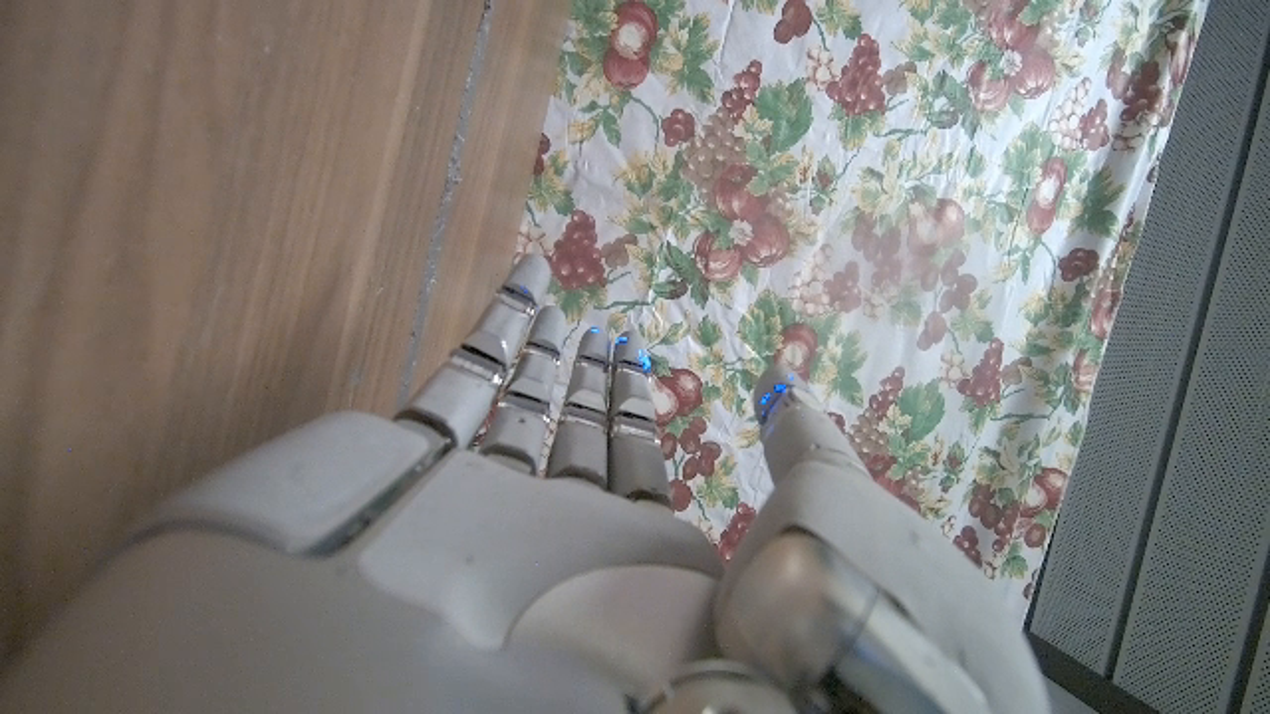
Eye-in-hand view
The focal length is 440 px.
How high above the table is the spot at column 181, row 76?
Its height is 0 centimeters.
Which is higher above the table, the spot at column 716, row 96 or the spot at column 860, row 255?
The spot at column 860, row 255 is higher.
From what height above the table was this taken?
It's 10 centimeters up.
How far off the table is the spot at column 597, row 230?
Its height is 9 centimeters.
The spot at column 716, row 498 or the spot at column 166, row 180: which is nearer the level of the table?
The spot at column 166, row 180 is lower.
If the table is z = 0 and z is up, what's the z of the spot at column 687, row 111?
It's 16 centimeters up.
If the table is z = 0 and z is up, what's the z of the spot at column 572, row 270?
Its height is 7 centimeters.
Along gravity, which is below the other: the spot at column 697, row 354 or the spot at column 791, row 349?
It's the spot at column 697, row 354.
